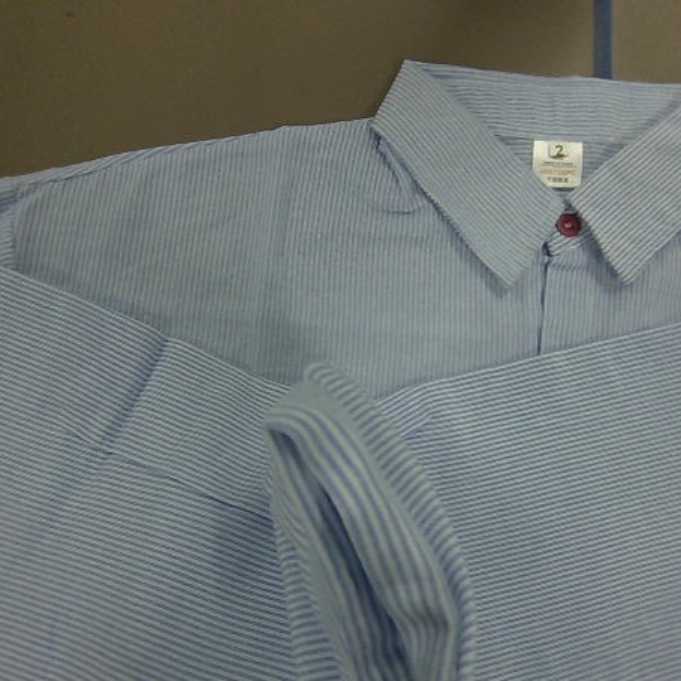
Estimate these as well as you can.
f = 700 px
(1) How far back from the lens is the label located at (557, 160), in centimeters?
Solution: In camera coordinates, the label located at (557, 160) has a depth of 36 centimeters.
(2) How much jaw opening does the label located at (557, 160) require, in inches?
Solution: The label located at (557, 160) measures 1 inch across.
